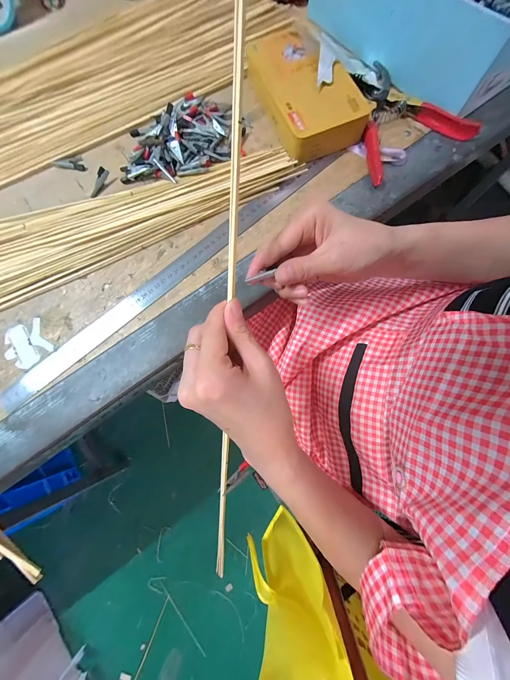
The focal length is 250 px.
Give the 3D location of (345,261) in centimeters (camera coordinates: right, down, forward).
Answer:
(7.6, -6.5, 20.3)

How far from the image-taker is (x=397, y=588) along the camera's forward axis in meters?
0.169

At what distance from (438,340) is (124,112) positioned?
50.7cm

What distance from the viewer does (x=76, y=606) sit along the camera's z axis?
837 millimetres

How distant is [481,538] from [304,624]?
0.756 feet

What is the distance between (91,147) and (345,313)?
0.431 metres

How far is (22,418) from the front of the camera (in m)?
0.288

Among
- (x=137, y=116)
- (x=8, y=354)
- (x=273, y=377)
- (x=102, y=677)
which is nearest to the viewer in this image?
(x=273, y=377)

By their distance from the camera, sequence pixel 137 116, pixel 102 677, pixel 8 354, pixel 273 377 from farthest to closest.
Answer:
pixel 102 677, pixel 137 116, pixel 8 354, pixel 273 377

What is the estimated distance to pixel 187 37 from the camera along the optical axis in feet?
1.247

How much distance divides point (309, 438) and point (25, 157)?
55.9 centimetres

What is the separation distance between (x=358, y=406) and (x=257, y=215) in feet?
0.896

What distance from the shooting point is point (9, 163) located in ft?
1.166

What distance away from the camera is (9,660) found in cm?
67.7

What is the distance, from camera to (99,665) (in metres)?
0.785

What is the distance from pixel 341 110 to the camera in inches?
11.83

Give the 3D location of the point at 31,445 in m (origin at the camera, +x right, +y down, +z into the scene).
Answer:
(-0.243, 0.116, 0.281)

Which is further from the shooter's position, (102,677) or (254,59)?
(102,677)

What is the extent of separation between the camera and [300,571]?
1.059 ft

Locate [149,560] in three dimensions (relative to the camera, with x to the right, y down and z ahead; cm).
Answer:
(-33.6, 70.7, 81.3)

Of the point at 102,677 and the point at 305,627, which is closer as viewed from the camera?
the point at 305,627

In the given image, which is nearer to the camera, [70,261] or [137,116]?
[70,261]

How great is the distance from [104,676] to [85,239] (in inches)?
48.95
